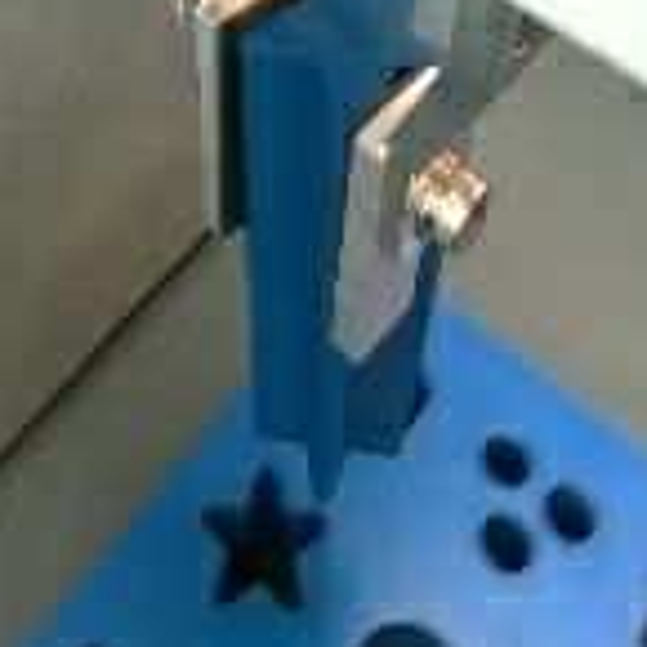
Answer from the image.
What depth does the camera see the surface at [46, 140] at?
I'd estimate 330 mm.
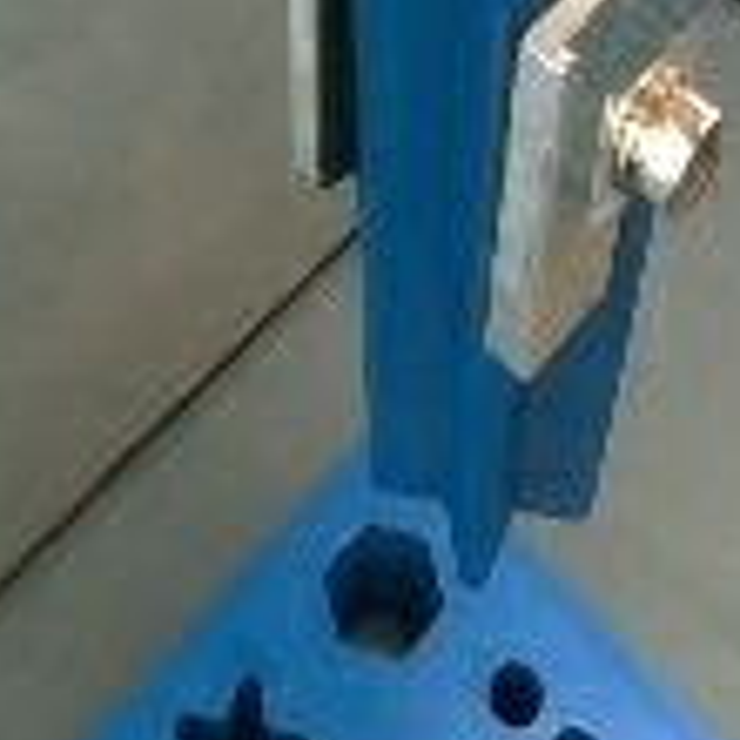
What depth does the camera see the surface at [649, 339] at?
I'd estimate 497 mm.
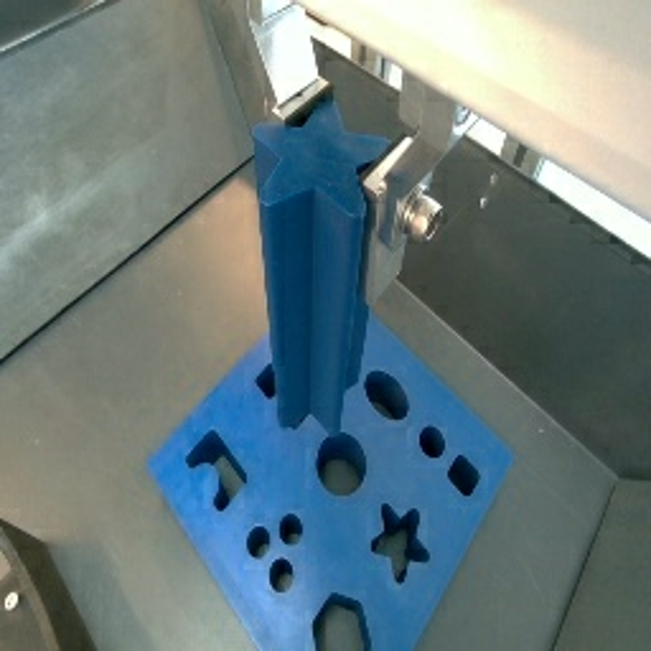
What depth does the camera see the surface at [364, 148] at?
I'd estimate 117 mm.
